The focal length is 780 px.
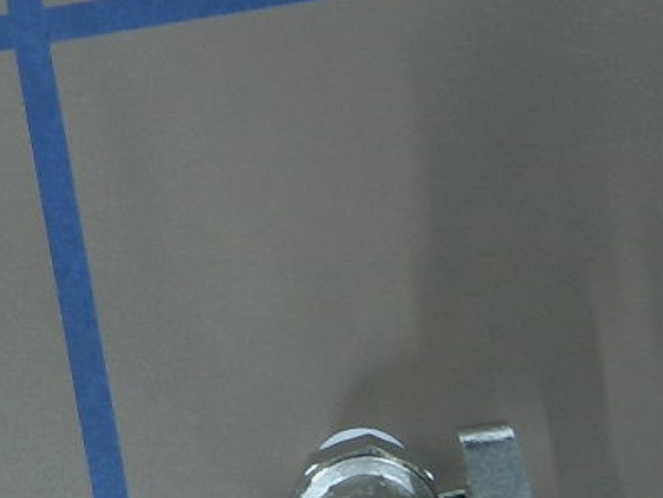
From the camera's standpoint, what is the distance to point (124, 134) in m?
0.227

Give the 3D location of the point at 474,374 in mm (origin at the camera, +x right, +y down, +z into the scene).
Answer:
(43, 37, 232)

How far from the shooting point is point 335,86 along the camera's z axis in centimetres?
22.6

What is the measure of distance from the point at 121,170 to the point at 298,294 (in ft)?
0.208

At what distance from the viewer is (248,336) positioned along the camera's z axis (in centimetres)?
23.2

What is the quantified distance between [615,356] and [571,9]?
0.103m

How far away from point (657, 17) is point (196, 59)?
0.442ft

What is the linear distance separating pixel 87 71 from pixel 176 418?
105mm

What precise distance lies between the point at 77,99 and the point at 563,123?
0.466 feet

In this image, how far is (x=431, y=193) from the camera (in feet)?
0.748

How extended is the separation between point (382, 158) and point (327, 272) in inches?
1.47

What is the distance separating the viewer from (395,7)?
22.4 centimetres

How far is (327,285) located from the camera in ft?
0.756

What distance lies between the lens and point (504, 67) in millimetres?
225

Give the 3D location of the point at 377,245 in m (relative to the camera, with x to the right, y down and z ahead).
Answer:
(0.014, -0.001, 0.229)

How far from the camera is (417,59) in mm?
225

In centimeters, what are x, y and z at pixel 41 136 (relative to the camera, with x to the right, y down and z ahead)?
(-8.5, -3.3, 22.7)

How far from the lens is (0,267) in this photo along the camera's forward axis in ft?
0.754
